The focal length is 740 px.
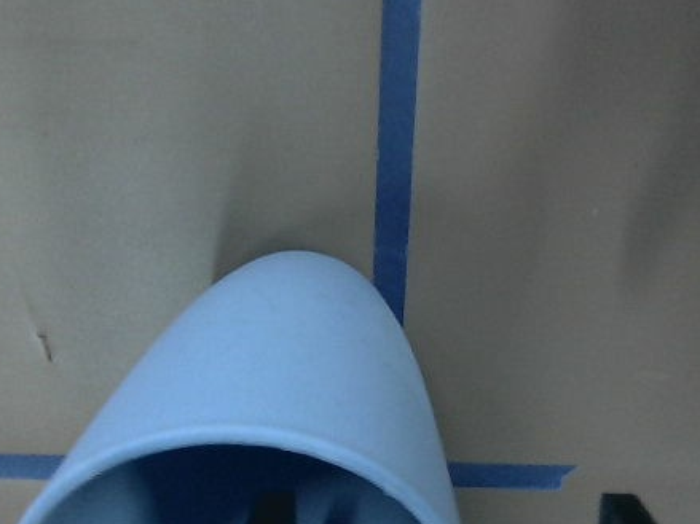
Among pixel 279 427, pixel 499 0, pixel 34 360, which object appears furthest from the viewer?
pixel 34 360

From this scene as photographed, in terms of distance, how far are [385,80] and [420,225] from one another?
0.042m

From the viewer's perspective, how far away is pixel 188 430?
11.9 cm

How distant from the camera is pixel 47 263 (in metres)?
0.218

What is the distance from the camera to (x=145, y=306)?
22.2 cm

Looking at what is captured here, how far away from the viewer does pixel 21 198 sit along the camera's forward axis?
0.211 m

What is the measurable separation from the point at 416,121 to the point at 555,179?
1.66 inches

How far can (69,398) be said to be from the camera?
23.6 cm

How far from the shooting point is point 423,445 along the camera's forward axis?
14.6 cm

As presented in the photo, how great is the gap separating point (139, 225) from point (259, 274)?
0.041 meters

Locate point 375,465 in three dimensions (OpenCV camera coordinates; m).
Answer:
(0.004, 0.033, 0.119)

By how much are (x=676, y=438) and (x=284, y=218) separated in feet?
0.476

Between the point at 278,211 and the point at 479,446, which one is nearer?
the point at 278,211

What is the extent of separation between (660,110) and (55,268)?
176 millimetres

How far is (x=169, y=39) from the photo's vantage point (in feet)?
0.631

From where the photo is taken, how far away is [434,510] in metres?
0.121

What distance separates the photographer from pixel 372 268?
0.216 meters

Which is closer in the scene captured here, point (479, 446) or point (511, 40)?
point (511, 40)

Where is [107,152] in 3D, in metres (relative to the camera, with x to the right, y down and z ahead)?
(-0.066, -0.030, 0.205)

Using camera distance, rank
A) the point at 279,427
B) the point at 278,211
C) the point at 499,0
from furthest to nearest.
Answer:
the point at 278,211 → the point at 499,0 → the point at 279,427

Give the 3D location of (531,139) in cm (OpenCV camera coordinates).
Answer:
(5.0, -3.3, 19.9)

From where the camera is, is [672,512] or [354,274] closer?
[354,274]

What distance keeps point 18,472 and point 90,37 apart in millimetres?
144
